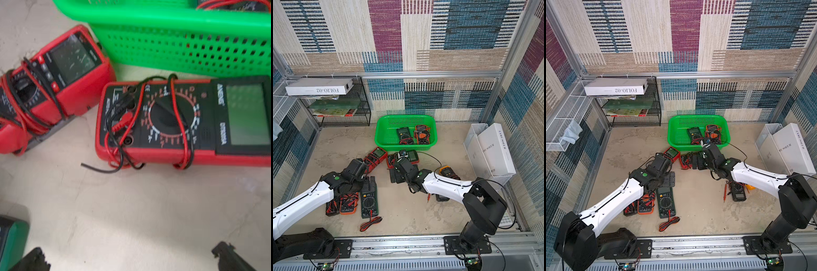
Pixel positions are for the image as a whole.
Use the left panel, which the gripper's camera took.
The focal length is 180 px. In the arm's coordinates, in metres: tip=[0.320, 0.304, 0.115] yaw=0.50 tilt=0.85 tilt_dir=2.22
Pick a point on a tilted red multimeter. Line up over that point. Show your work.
Tilted red multimeter: pixel (45, 91)
Spot straight below the gripper: (147, 246)
Offset right in the picture: about -0.108 m
Offset up in the picture: about 0.149 m
Picture right, in the arm's axes = (cos(yaw), sin(yaw)) = (cos(0.50), sin(0.50)) = (0.878, 0.479)
Picture up, in the arm's axes = (-sin(yaw), cos(yaw)) = (-0.479, 0.878)
Move = offset right * picture right + offset up * picture up = -0.108 * (0.878, 0.479) + 0.149 * (-0.479, 0.878) = (-0.166, 0.079) m
Goal = tip + move = (0.320, 0.304) + (-0.166, 0.079) = (0.154, 0.383) m
Length of the move = sqrt((-0.166)^2 + 0.079^2) = 0.184 m
Already lined up (within 0.02 m)? 0.184 >= 0.02, so no
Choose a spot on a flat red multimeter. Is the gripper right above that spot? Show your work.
Flat red multimeter: pixel (190, 123)
Spot straight below the gripper: (147, 246)
Offset right in the picture: about 0.049 m
Offset up in the picture: about 0.108 m
Picture right, in the arm's axes = (cos(yaw), sin(yaw)) = (cos(0.50), sin(0.50)) = (0.878, 0.479)
Picture up, in the arm's axes = (-sin(yaw), cos(yaw)) = (-0.479, 0.878)
Move = offset right * picture right + offset up * picture up = 0.049 * (0.878, 0.479) + 0.108 * (-0.479, 0.878) = (-0.009, 0.118) m
Goal = tip + move = (0.320, 0.304) + (-0.009, 0.118) = (0.311, 0.422) m
Length of the move = sqrt((-0.009)^2 + 0.118^2) = 0.118 m
Lined up (within 0.02 m)? 0.118 >= 0.02, so no
